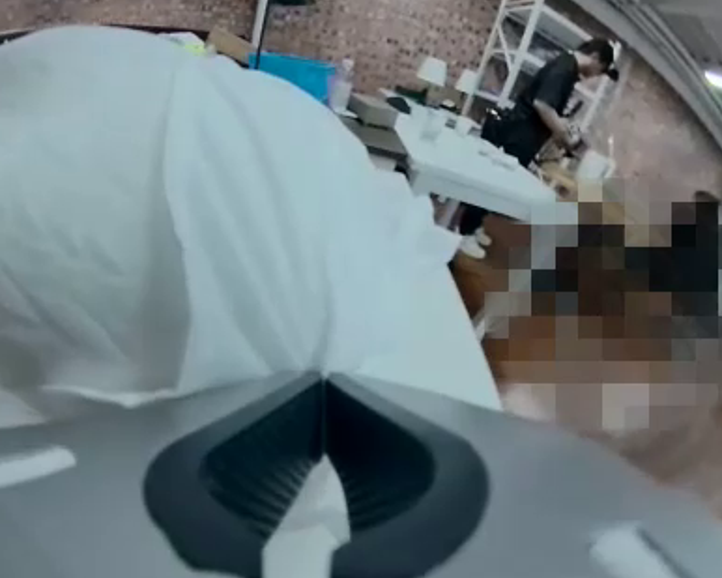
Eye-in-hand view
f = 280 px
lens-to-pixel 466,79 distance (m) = 1.79
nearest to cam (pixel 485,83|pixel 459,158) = pixel 459,158
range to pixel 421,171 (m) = 0.66
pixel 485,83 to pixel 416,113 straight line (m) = 2.14
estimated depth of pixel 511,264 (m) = 2.01
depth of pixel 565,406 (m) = 1.23
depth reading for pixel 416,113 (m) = 0.91
